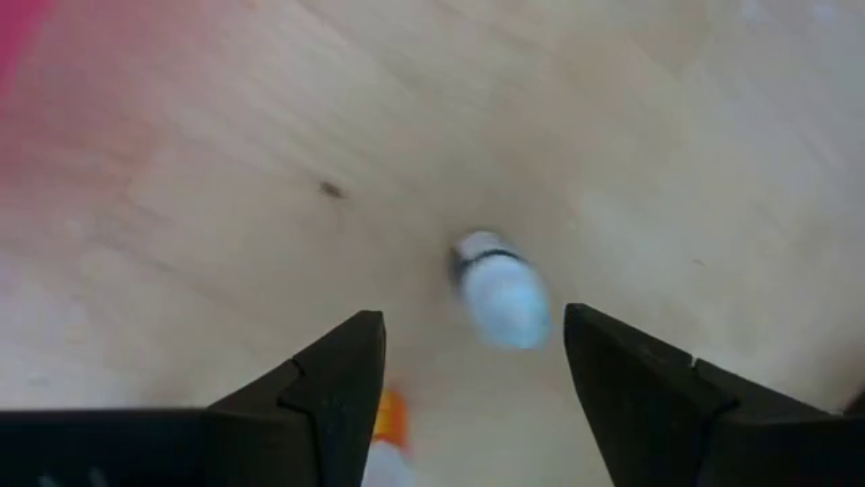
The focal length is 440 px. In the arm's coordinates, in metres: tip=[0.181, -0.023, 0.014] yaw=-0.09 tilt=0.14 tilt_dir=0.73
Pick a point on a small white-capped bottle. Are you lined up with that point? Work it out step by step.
Small white-capped bottle: pixel (499, 287)
Going straight down, the gripper lands at: (466, 296)
Error right in the image ≈ 0.008 m
Error up in the image ≈ 0.006 m
Image right, in the arm's axes = (cos(yaw), sin(yaw)) = (cos(-0.09), sin(-0.09)) = (0.996, -0.090)
Image up, in the arm's axes = (-sin(yaw), cos(yaw)) = (0.090, 0.996)
Move = error right × image right + error up × image up = 0.008 × (0.996, -0.090) + 0.006 × (0.090, 0.996) = (0.009, 0.005) m
Target = tip + move = (0.181, -0.023) + (0.009, 0.005) = (0.190, -0.018) m
Distance to move = √(0.009² + 0.005²) = 0.010 m
Lined up (within 0.02 m)? 0.010 < 0.02, so yes
